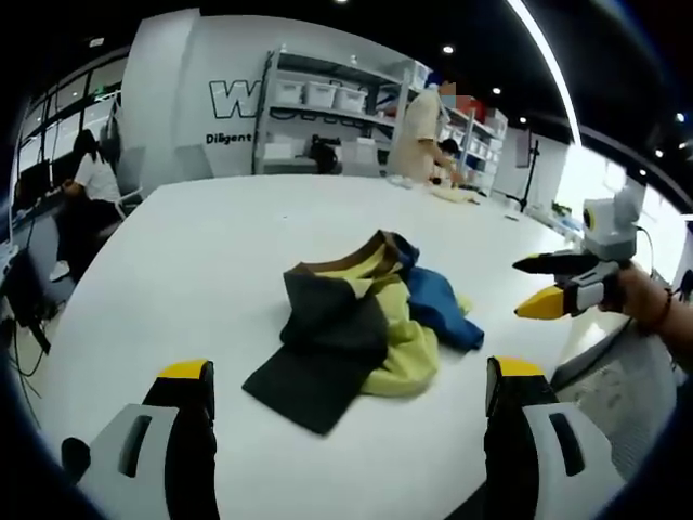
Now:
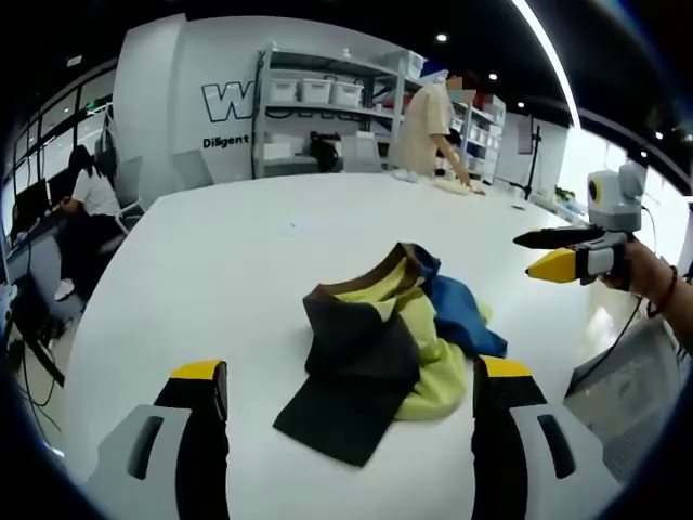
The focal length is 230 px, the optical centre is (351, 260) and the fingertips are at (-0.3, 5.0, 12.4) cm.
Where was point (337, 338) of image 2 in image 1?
[312, 310]
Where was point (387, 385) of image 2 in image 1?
[355, 356]
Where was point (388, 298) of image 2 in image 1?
[364, 278]
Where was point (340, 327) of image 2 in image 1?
[316, 300]
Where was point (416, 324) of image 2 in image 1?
[389, 304]
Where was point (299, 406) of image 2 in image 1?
[270, 372]
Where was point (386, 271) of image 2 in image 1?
[365, 255]
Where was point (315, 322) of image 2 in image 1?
[293, 295]
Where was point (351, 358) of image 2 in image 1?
[323, 328]
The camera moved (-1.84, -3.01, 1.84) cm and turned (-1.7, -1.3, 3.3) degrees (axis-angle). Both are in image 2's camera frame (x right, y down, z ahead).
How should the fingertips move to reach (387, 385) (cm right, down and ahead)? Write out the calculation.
Match in image 1: (355, 356)
Lens distortion: too large to triangulate
Estimated depth ≈ 18.5 cm
Right of the camera ≈ 3.2 cm
Down from the camera ≈ 11.3 cm
From the fingertips = (right, down, depth) - fingertips = (3.2, 11.3, 18.5) - (-0.3, 5.0, 12.4) = (3.5, 6.3, 6.1) cm
Between the fingers? no
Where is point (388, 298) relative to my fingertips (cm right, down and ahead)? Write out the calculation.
Match in image 1: (364, 278)
Lens distortion: small
Corrected for the turn = (364, 278) rotated by (1.7, 1.3, -3.3) degrees = (370, 270)
Shift in y = 270 - 298 = -28 px
Pixels from centre = 270 - 260 = 10 px
Depth = (focal length * move down - pixels from centre * move ahead) / shift = (230 * (-3.01) - 10 * 1.84) / (-28) = (-692.3 - 18.4) / (-28) = -710.7 / (-28) = 25.4 cm
Right of the camera = (x - centre x) * depth / focal length = (388 - 351) * 25.4 / 230 = 4.1 cm
Down from the camera = (y - centre y) * depth / focal length = (298 - 260) * 25.4 / 230 = 4.2 cm
From the fingertips = (right, down, depth) - fingertips = (4.1, 4.2, 25.4) - (-0.3, 5.0, 12.4) = (4.4, -0.8, 13.0) cm
Between the fingers? no
